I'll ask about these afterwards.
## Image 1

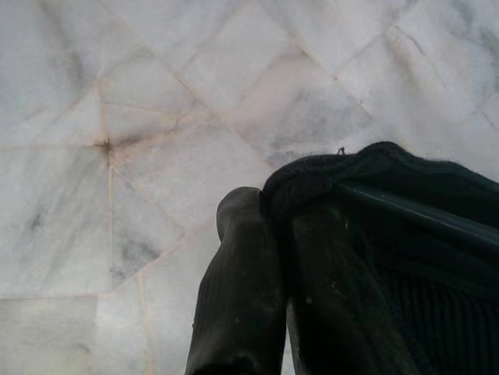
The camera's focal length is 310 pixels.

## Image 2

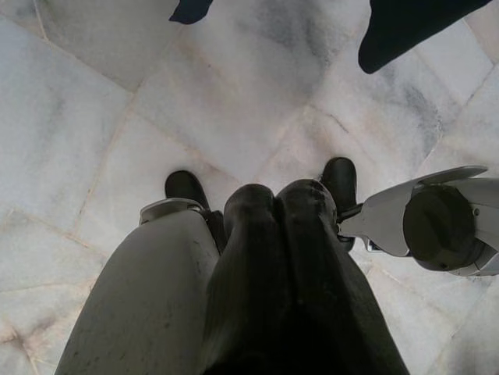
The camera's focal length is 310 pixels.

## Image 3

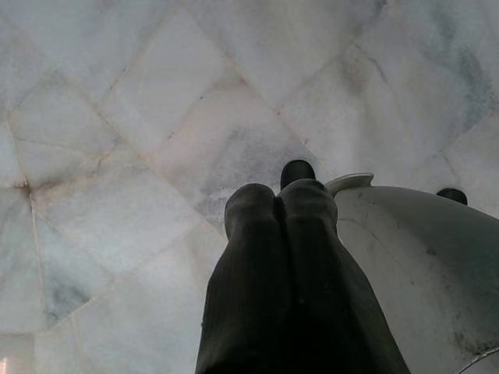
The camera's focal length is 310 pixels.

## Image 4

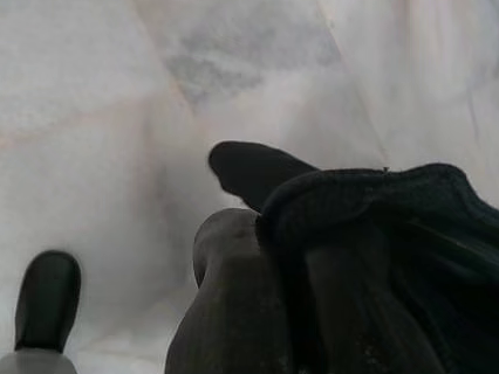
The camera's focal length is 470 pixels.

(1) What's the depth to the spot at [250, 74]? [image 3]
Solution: 59.8 centimeters
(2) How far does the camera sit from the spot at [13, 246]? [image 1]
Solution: 66.4 centimeters
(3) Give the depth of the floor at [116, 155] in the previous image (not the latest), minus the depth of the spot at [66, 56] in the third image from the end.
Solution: 8.4 centimeters
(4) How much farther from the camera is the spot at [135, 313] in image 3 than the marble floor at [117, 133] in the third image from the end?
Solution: 8.7 centimeters
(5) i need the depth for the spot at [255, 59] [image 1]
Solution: 71.3 centimeters
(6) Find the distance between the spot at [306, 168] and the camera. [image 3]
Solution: 60.2 centimeters
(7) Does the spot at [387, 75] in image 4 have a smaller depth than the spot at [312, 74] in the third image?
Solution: No
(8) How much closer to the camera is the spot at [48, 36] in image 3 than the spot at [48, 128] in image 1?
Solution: 10.6 centimeters
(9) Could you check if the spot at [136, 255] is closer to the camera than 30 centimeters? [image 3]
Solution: No
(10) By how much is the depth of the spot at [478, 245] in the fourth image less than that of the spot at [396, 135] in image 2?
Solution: 54.7 centimeters
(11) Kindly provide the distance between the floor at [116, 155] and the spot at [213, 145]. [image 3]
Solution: 19.7 centimeters
